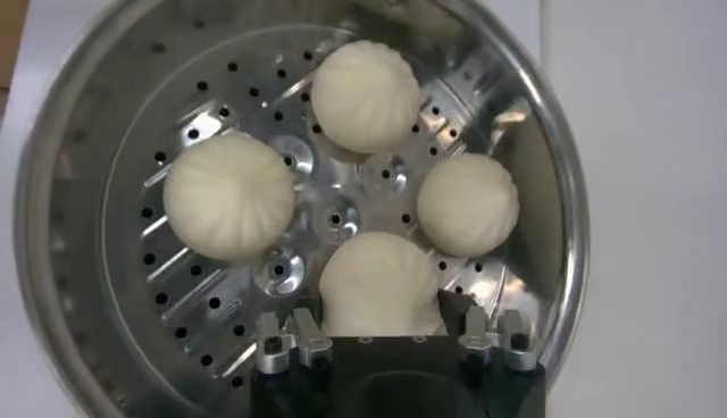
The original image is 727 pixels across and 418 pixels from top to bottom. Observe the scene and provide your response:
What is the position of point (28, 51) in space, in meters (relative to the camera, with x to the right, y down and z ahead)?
(-0.320, -0.153, 0.354)

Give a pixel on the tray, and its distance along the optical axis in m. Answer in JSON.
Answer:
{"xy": [217, 295], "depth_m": 0.233}

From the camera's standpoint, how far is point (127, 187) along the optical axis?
8.97 inches

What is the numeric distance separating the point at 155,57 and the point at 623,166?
461 millimetres

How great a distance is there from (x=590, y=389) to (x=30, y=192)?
50.3 cm

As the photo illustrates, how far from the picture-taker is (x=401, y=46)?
0.927 ft

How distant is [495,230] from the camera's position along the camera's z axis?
0.26m

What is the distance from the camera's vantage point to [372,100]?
9.32 inches

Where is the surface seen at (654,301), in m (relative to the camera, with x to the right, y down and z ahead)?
(0.321, 0.098, 0.417)

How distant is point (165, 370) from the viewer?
21.5 centimetres

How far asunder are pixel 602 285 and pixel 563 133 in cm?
25.4

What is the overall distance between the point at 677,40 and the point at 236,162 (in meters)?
0.51

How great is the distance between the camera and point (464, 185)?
26.0 centimetres

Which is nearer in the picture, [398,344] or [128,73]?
[398,344]

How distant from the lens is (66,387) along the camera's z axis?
0.472 ft

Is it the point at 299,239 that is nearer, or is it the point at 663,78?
the point at 299,239

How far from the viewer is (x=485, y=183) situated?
0.25 meters

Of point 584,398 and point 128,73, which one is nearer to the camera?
point 128,73
